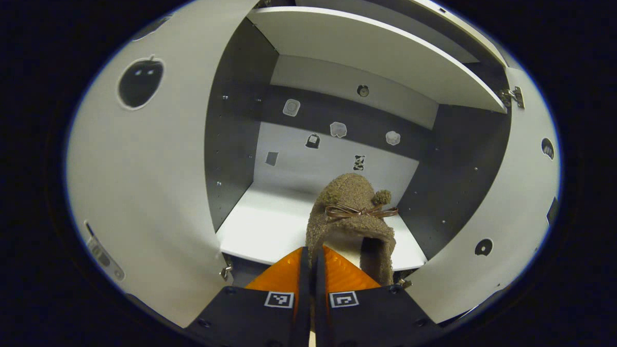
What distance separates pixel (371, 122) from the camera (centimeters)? 42.2 cm.
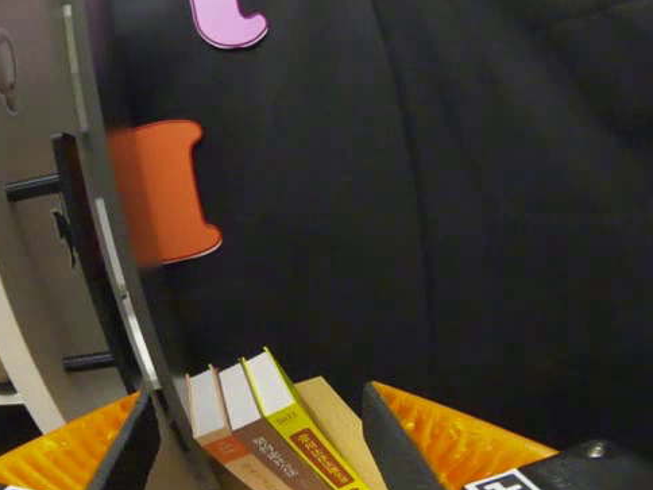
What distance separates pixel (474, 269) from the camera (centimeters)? 98.8 cm.
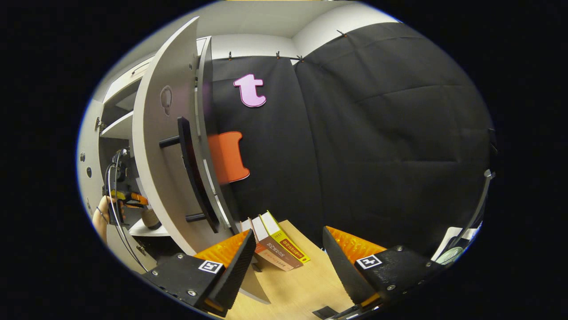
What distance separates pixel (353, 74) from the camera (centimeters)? 58.8 cm.
